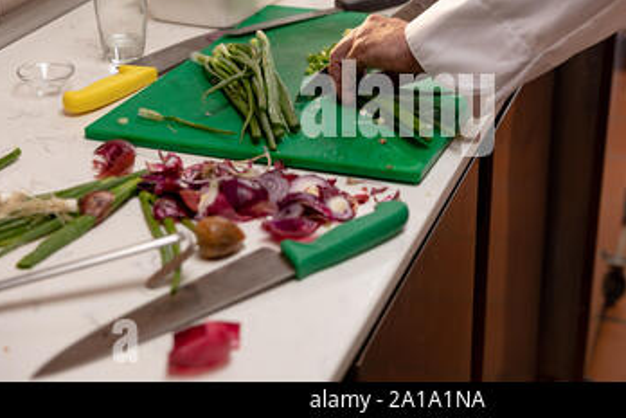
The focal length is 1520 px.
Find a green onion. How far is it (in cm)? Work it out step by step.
Pixel: (78, 226)
Edges: (18, 267), (141, 179)
Span in pixels = sqrt((141 - 18)**2 + (267 - 179)**2) = 151 px
Actual span ~ 14.7 cm
Depth = focal length * actual span / span in pixels = 1520 * 14.7 / 151 = 148.0 cm
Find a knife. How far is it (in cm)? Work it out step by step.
Pixel: (238, 283)
Edges: (33, 377), (407, 211)
Span in pixels = sqrt((407 - 33)**2 + (377 - 211)**2) = 409 px
Actual span ~ 38.5 cm
Depth = focal length * actual span / span in pixels = 1520 * 38.5 / 409 = 143.1 cm
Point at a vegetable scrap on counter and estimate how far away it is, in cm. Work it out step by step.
Pixel: (178, 121)
Edges: (137, 112), (232, 134)
Span in pixels = sqrt((232 - 137)**2 + (134 - 112)**2) = 98 px
Actual span ~ 10.9 cm
Depth = focal length * actual span / span in pixels = 1520 * 10.9 / 98 = 169.1 cm
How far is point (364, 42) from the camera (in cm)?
168.5
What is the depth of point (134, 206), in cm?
154.8
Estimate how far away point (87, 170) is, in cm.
160.9
